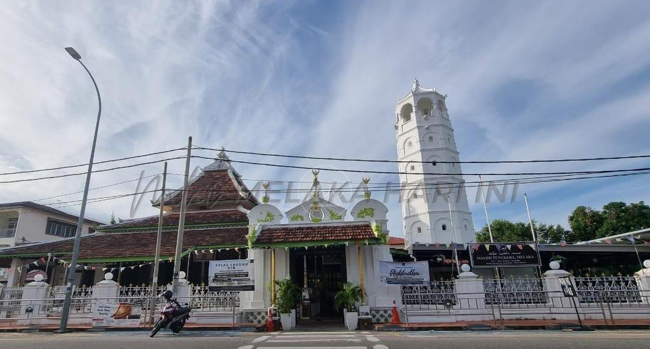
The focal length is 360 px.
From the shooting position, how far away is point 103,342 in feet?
28.0

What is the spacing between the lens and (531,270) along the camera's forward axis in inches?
929

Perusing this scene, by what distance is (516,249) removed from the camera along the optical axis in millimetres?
16359

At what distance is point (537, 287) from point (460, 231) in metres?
27.1

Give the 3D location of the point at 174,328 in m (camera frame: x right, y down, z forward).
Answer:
(-4.53, 4.65, 10.89)

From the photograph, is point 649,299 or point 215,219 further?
point 215,219

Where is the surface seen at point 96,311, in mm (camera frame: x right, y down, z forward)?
(-7841, 4700, 12406)

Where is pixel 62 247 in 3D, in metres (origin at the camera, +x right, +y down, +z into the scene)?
(-13.54, 3.74, 18.62)

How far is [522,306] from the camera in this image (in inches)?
505

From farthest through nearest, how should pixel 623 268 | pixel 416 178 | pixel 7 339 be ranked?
pixel 416 178, pixel 623 268, pixel 7 339

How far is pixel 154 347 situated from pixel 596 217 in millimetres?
48587

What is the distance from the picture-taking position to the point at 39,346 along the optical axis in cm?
781

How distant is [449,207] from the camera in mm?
40625

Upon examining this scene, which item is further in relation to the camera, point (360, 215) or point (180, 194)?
point (180, 194)

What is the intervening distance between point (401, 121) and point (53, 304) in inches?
1615

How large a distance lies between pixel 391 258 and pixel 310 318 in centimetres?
394

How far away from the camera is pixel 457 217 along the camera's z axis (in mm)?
40000

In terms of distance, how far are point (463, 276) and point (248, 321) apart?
26.1ft

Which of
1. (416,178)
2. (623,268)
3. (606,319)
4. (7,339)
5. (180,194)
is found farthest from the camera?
(416,178)

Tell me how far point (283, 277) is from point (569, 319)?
1008 centimetres

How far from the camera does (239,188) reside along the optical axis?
2341 centimetres

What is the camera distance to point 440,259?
2180cm

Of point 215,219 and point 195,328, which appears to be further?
point 215,219
